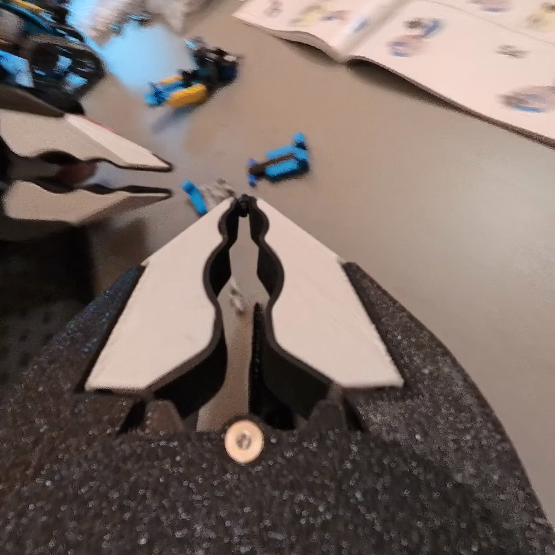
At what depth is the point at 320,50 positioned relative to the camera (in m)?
0.263

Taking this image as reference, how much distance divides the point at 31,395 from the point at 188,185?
20.7 cm

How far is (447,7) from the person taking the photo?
0.209 metres

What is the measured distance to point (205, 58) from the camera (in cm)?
26.9

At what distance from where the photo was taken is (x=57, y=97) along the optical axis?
1.308 ft

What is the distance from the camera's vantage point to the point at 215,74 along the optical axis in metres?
0.290

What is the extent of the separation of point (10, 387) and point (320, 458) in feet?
0.869

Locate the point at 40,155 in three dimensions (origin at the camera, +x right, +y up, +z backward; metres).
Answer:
(-0.141, 0.072, -0.171)

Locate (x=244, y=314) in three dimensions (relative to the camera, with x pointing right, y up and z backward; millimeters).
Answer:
(-22, -21, -203)

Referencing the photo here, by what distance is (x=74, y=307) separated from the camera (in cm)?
23.9

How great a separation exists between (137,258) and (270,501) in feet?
0.785

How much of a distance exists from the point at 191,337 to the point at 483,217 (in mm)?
164

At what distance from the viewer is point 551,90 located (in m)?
0.179

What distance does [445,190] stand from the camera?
184 millimetres

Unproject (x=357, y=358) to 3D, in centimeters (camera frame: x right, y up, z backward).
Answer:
(1.6, -1.6, -7.3)

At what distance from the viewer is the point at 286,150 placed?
228 millimetres

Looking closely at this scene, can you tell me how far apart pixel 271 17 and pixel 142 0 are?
0.312 m

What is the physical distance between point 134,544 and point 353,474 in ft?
0.102
